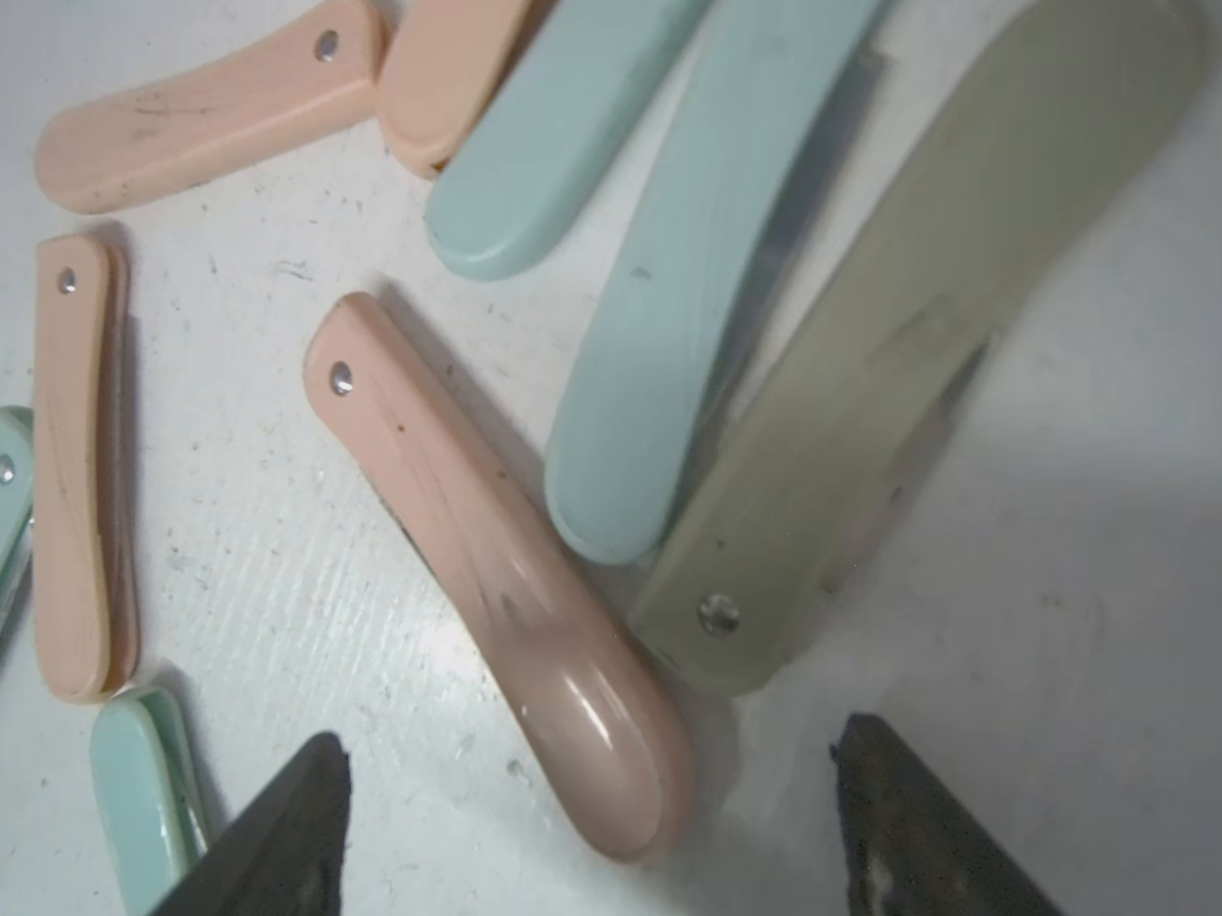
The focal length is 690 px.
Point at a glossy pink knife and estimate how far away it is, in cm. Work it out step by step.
Location: (507, 586)
Edges: (454, 606), (560, 540)
Apparent size = √((560 - 454)² + (606 - 540)²) = 125 px
True size ≈ 2.0 cm
Distance from the camera = focal length · true size / apparent size = 690 · 2.0 / 125 = 11.0 cm
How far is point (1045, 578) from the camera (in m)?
0.08
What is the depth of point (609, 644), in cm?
9.9
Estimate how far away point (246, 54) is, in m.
0.14
